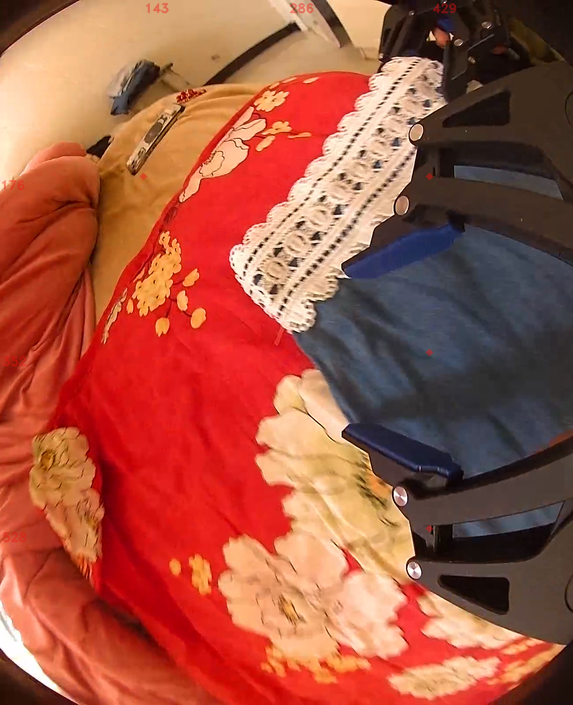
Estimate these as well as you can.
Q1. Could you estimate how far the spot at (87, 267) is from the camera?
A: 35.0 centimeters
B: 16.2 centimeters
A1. A

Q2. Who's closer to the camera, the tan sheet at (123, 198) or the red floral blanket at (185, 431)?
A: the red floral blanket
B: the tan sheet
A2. A

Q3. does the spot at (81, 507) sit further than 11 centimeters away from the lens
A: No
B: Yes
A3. B

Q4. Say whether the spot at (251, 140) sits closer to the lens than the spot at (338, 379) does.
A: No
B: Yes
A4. A

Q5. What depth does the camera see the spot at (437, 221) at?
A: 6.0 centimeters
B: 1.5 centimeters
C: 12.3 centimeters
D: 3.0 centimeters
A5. A

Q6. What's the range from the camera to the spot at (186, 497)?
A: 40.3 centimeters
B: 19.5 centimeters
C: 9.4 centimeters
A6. B

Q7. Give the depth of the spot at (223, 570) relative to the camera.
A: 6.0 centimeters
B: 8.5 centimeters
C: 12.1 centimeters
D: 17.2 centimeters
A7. D

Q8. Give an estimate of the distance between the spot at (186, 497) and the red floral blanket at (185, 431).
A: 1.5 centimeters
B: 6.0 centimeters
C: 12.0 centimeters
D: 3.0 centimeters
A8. B

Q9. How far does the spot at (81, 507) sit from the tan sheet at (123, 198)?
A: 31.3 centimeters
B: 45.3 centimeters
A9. B

